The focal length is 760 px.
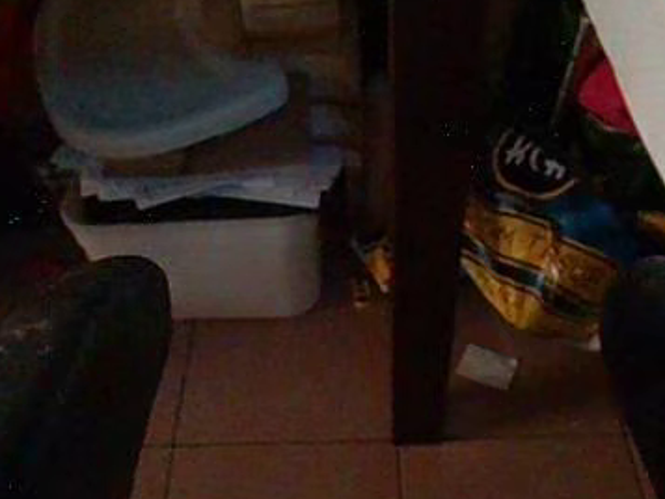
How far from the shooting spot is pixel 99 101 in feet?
2.83

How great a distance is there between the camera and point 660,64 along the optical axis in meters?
0.22

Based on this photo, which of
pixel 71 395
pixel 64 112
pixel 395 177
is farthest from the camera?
pixel 64 112

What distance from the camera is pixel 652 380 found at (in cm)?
8.6

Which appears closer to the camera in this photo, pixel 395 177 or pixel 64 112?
pixel 395 177

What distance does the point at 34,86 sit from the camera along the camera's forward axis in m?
0.97

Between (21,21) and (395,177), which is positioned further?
(21,21)

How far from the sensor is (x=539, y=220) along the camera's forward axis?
993mm

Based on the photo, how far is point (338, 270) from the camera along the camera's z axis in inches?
40.96

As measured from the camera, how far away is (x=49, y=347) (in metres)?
0.07

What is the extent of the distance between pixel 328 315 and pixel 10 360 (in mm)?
923

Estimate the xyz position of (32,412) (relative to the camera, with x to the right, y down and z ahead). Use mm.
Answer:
(-26, 14, 65)

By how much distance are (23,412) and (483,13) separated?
48.9cm

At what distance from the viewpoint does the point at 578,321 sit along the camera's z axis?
0.97 metres

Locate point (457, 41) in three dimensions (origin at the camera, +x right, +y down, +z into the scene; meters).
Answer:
(0.086, -0.143, 0.520)

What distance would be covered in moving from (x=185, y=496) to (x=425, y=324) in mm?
338

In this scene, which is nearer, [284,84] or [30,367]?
[30,367]

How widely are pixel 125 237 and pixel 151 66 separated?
209 mm

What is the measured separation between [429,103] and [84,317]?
0.50 metres

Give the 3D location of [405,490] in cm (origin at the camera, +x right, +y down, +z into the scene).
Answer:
(8.1, 26.9, 83.8)

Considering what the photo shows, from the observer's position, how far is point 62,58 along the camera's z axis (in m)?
0.88

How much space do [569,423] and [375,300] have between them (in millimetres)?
286

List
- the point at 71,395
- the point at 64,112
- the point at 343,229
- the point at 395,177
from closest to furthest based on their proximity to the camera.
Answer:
the point at 71,395 < the point at 395,177 < the point at 64,112 < the point at 343,229
